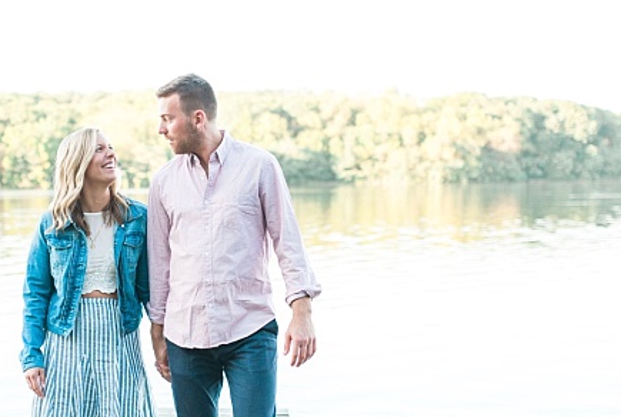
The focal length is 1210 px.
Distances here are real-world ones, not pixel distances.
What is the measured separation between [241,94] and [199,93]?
72.9 m

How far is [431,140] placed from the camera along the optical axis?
71838 millimetres

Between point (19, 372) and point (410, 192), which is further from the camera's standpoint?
point (410, 192)

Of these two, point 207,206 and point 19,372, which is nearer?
point 207,206

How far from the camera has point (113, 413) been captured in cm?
429

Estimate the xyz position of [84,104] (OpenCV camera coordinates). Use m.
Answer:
(-14.36, -6.62, 76.47)

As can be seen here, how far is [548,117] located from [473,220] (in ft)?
151

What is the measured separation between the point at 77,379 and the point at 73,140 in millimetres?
860

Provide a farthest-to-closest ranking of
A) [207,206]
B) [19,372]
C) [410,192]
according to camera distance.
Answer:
[410,192] → [19,372] → [207,206]

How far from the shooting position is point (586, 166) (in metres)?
81.3

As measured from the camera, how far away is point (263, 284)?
415 centimetres

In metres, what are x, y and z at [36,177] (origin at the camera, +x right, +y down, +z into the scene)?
(-15.46, -1.76, 67.34)

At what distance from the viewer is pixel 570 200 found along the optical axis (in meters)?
50.4

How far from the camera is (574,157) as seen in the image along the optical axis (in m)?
79.9

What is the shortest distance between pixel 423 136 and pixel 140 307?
68.1m

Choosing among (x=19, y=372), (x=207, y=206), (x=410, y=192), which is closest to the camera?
(x=207, y=206)

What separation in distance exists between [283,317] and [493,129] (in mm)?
59706

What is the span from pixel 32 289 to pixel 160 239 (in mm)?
509

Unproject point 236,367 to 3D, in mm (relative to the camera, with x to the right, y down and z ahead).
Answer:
(-251, 540, 4084)

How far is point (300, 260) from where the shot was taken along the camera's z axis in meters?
4.05

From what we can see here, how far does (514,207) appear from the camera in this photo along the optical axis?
144 ft

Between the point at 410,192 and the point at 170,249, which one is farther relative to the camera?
the point at 410,192

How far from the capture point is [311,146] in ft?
227
